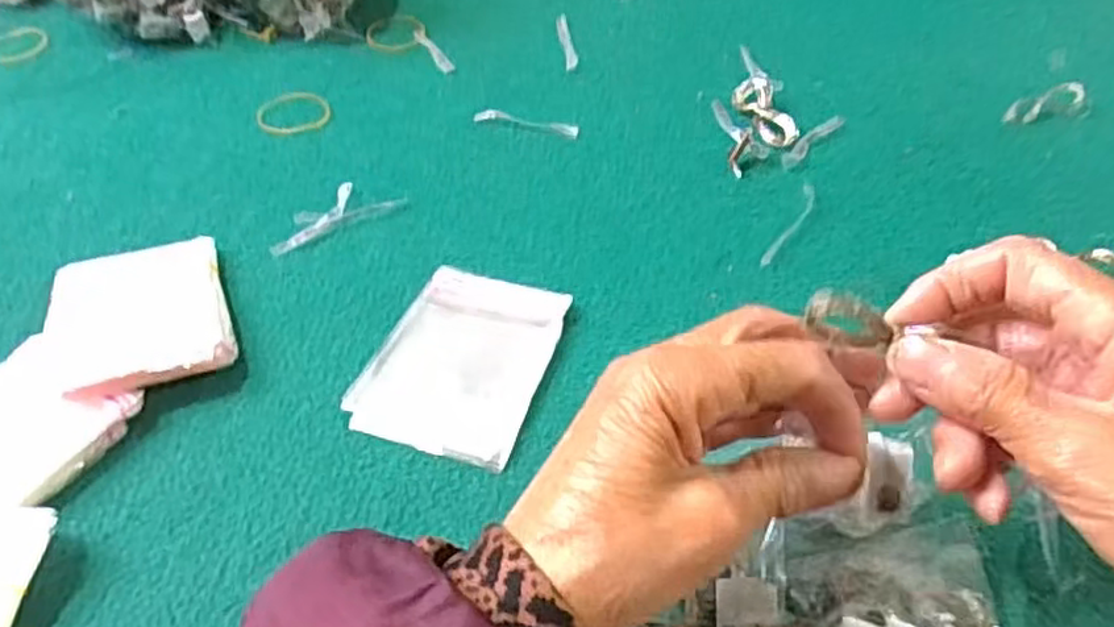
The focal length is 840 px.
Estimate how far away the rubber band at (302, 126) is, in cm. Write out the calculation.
Endpoints: (255, 121), (330, 105)
True span ≈ 4.8 cm
Span in pixels = √((330 − 255)² + (121 − 105)²) = 77 px
Distance from the camera = focal length × true span / span in pixels = 840 × 4.8 / 77 = 52.4 cm
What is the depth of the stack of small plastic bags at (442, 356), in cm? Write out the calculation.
Endpoints: (482, 276), (423, 452)
True span ≈ 8.6 cm
Span in pixels = √((482 − 423)² + (452 − 276)²) = 186 px
Distance from the camera = focal length × true span / span in pixels = 840 × 8.6 / 186 = 38.8 cm
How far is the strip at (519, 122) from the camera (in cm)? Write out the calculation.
Endpoints: (474, 114), (579, 132)
True span ≈ 6.4 cm
Span in pixels = √((579 − 474)² + (132 − 114)²) = 107 px
Distance from the camera = focal length × true span / span in pixels = 840 × 6.4 / 107 = 50.2 cm
